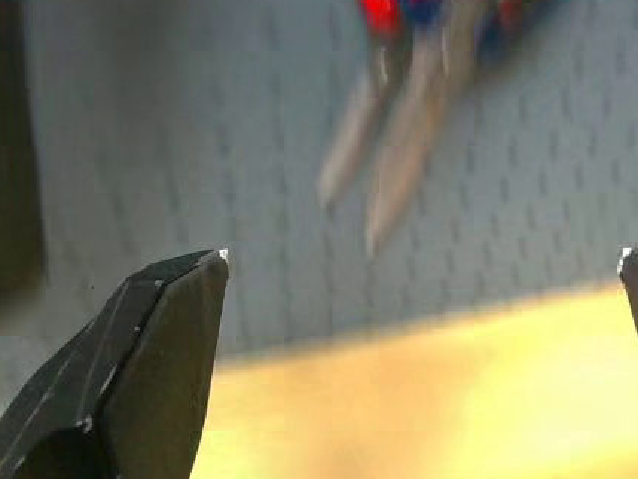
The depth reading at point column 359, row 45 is 23.9 cm.
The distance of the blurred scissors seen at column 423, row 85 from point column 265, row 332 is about 17.5 cm.
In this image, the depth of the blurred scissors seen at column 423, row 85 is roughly 25.8 cm.
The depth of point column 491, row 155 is 29.8 cm.
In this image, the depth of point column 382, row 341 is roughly 37.6 cm.
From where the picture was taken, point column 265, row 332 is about 35.3 cm away.
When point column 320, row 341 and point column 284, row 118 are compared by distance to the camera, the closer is point column 284, row 118.
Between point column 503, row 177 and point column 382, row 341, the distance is 13.3 cm.
